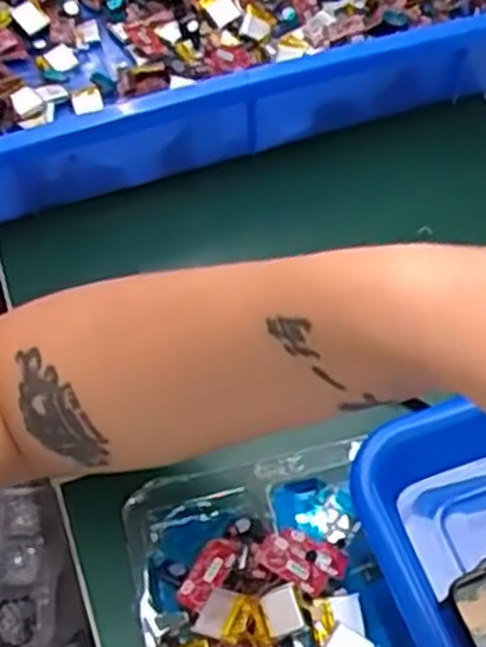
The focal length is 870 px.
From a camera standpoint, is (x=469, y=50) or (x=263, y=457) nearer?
(x=263, y=457)

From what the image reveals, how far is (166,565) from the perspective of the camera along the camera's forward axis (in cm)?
35.1

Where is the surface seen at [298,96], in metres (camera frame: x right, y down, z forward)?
(0.029, -0.117, 0.454)

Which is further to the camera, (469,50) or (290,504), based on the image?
(469,50)

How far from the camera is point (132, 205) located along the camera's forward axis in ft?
1.61

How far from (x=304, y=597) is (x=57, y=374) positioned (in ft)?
0.42

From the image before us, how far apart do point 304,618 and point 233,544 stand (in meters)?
0.04

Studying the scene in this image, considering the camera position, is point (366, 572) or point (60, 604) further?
point (60, 604)

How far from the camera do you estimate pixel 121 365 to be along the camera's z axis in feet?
0.94

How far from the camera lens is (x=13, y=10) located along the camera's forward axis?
567 millimetres

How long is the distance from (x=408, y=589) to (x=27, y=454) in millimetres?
152

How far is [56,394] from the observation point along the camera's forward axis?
299 millimetres

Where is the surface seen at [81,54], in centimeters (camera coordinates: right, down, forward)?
(-10.0, -16.7, 55.8)

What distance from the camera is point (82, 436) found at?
0.30 m

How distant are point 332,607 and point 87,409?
12.4 cm

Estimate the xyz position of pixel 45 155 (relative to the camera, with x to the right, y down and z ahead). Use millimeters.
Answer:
(-96, -81, 433)

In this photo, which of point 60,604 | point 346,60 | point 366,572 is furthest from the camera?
point 60,604

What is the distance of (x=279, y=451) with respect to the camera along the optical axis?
36.9 centimetres

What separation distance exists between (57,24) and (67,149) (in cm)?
16.9

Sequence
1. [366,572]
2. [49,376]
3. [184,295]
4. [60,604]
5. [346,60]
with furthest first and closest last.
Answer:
[60,604] → [346,60] → [366,572] → [49,376] → [184,295]

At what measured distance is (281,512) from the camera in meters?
0.37

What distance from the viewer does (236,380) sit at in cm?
26.2

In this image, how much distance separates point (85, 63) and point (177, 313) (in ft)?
1.06
